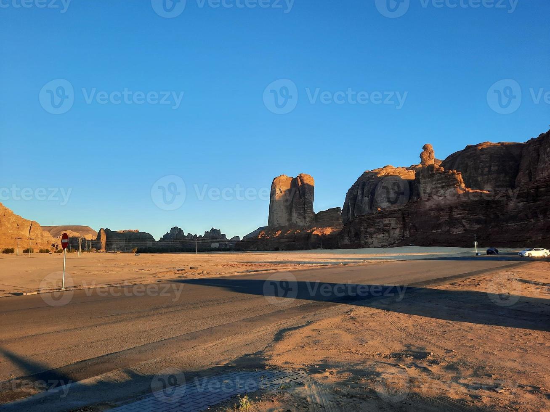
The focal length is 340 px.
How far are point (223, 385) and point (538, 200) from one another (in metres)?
65.3

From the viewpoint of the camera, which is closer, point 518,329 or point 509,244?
point 518,329

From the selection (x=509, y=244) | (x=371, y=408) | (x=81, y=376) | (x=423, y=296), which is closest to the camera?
(x=371, y=408)

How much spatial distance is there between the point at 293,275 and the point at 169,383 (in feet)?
49.8

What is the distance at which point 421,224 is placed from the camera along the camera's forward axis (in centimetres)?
7138

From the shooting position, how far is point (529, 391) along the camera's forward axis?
378cm

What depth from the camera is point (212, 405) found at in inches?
128

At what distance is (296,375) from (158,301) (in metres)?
7.34

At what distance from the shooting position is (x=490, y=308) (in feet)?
30.1

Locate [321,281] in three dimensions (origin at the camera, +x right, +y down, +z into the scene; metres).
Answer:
(2.19, 3.51, 16.00)

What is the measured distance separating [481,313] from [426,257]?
3687 centimetres

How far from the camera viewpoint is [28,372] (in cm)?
460

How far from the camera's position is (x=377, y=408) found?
10.6 feet

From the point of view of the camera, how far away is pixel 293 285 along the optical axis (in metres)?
14.4

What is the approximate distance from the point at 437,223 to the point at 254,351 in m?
70.8

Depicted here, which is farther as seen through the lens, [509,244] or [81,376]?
[509,244]

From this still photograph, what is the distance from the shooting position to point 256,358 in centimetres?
508

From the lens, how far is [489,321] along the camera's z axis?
7.79 meters

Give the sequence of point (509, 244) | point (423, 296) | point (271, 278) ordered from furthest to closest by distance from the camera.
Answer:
point (509, 244) → point (271, 278) → point (423, 296)

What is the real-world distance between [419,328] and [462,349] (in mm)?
1616

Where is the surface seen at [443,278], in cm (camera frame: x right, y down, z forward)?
(798, 346, 1622)

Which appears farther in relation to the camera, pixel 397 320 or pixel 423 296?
pixel 423 296

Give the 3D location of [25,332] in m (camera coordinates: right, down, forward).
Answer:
(-4.90, 2.48, 6.70)
